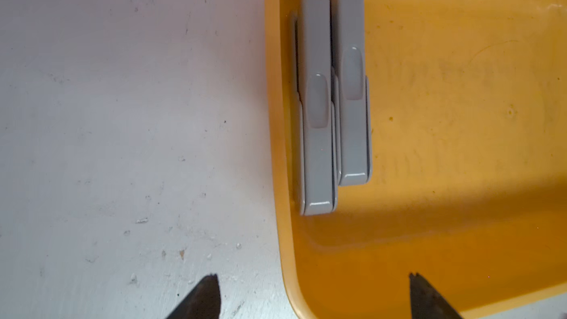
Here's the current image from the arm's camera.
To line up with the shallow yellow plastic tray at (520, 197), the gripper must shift right.
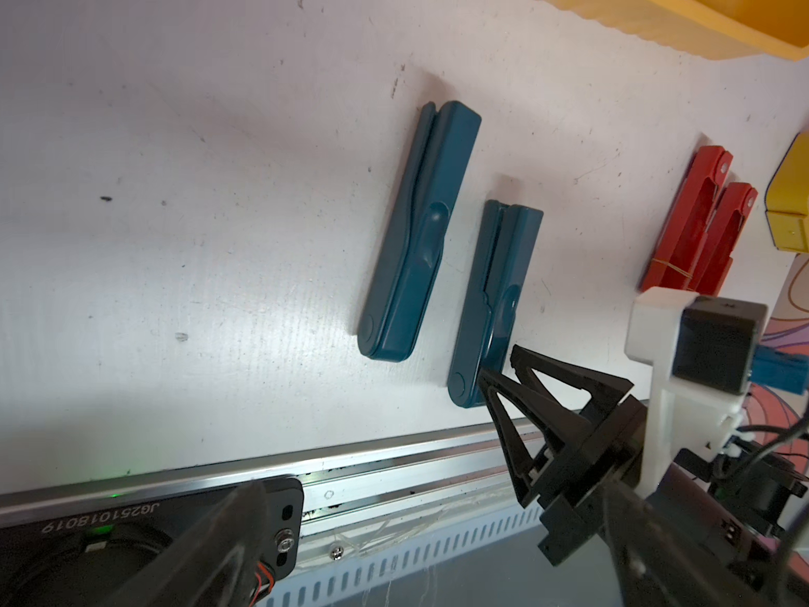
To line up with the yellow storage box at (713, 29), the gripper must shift right.
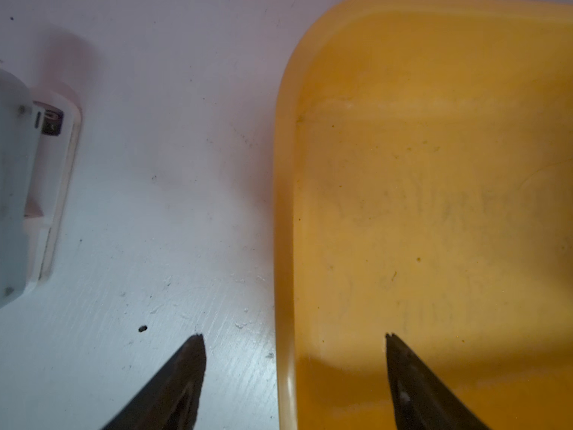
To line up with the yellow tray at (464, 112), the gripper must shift right.
